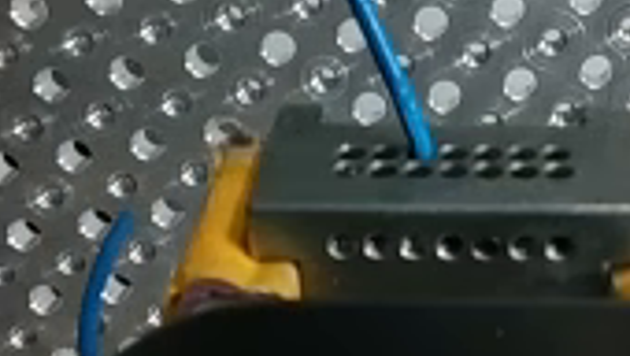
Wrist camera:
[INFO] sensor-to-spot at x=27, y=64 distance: 0.30 meters
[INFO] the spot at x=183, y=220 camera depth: 0.31 meters
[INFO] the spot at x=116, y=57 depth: 0.29 meters
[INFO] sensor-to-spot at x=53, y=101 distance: 0.30 meters
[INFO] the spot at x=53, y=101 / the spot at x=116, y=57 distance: 0.02 meters
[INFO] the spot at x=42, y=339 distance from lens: 0.33 meters
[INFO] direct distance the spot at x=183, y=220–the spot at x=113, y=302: 0.03 meters
